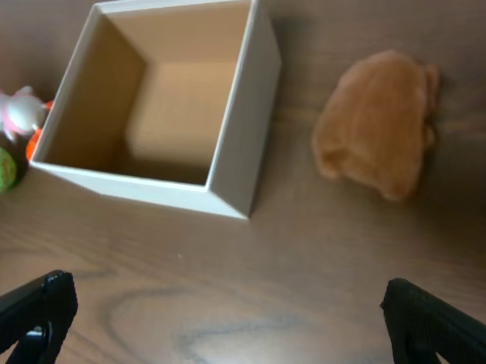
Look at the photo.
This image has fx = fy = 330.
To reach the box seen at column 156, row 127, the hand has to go left.
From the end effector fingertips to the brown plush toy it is 7.3 inches.
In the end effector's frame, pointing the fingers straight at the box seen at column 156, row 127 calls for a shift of 3.4 inches left and 1.4 inches down.
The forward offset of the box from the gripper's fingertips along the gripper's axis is 12.3 inches.
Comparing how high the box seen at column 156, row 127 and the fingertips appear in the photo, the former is higher.
